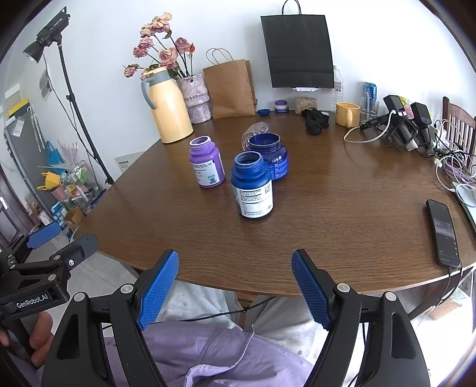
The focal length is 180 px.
What's the straight distance from the yellow thermos jug at (168, 107) over to the wide dark-blue jar at (269, 156)?
Answer: roughly 0.486 m
Which one is closer up, the tall blue bottle at (253, 186) or the wide dark-blue jar at (269, 156)?
Answer: the tall blue bottle
Is the width of the purple bottle at (207, 162) above 0.082 m?
Answer: nope
Can you estimate how wide the tall blue bottle at (253, 186) actually is?
Answer: roughly 0.058 m
What depth would a depth sensor at the camera report for the purple bottle at (207, 162)?
Answer: roughly 0.351 m
How far does the yellow thermos jug at (168, 107) lie from the point of view of this shot?
Answer: roughly 0.585 m
what length is the tall blue bottle at (253, 186)
Answer: roughly 0.108 m
